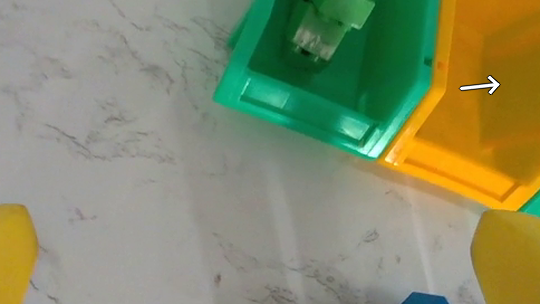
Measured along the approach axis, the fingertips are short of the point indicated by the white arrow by 265 millimeters.
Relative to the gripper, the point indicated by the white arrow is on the right.
